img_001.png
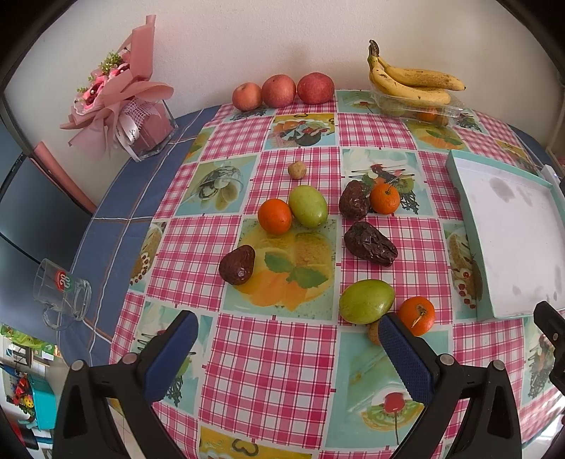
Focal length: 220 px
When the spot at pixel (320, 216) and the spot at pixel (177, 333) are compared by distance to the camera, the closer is the spot at pixel (177, 333).
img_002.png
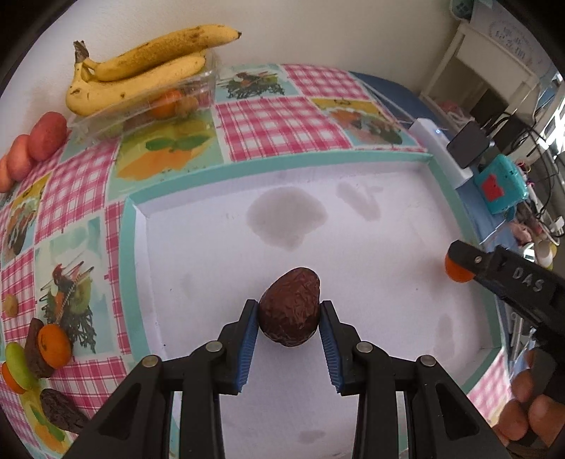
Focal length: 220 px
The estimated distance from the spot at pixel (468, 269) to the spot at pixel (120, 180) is 31.2 centimetres.
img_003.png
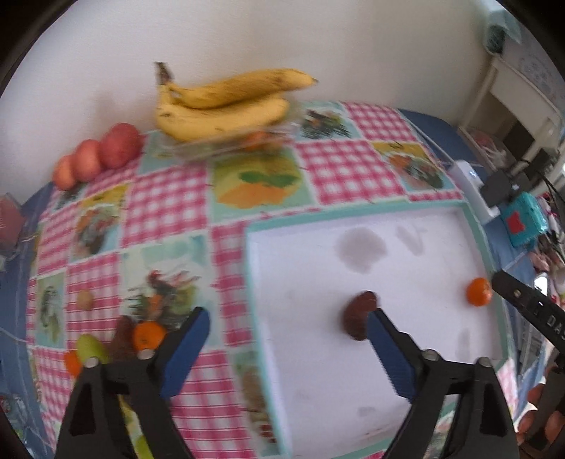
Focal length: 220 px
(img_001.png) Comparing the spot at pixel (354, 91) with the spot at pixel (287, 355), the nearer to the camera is the spot at pixel (287, 355).
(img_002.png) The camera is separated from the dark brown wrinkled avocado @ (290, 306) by 10.6 centimetres.
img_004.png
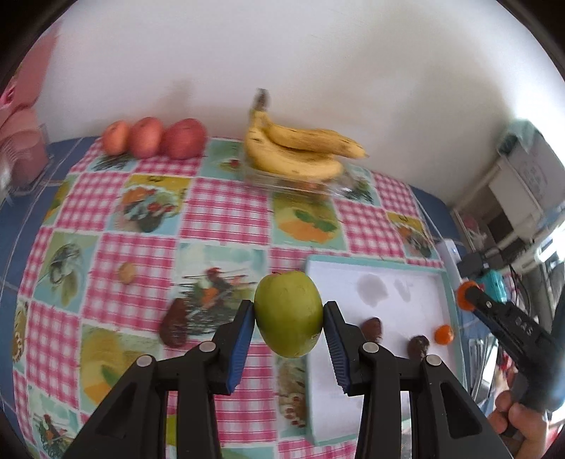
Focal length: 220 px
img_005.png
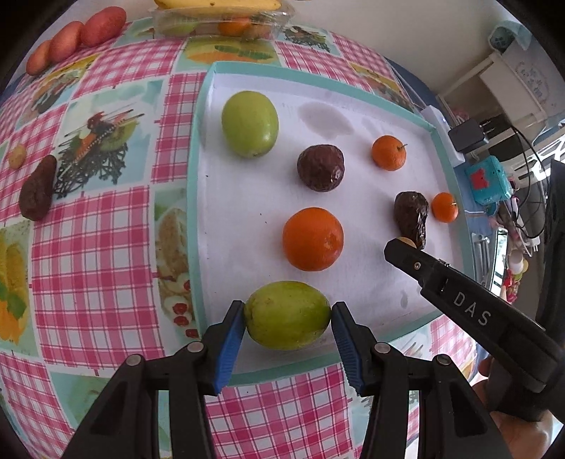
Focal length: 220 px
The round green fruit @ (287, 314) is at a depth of 10.1 centimetres.
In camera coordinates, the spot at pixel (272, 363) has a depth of 13.0 centimetres.
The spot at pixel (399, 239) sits 15.1 centimetres from the camera.
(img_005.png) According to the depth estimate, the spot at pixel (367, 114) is 20.5 centimetres from the camera.
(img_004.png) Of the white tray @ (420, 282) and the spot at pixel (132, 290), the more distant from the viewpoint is the white tray @ (420, 282).
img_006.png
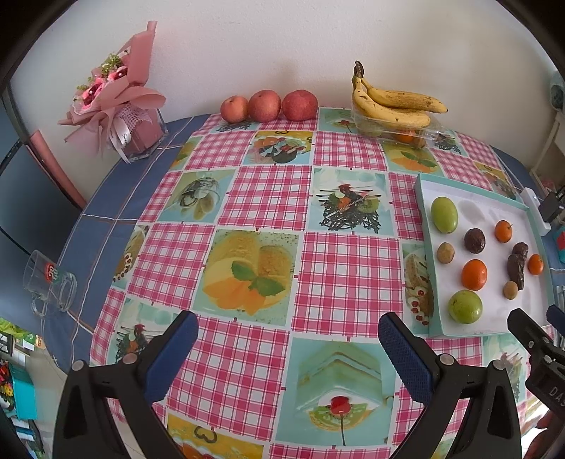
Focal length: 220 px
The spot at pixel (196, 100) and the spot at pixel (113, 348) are 62.0 centimetres apart.
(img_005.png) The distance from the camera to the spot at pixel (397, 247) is 14.7 centimetres.
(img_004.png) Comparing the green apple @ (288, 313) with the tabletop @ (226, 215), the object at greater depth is the tabletop.
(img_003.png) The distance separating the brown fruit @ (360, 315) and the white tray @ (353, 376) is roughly 6.4 centimetres.
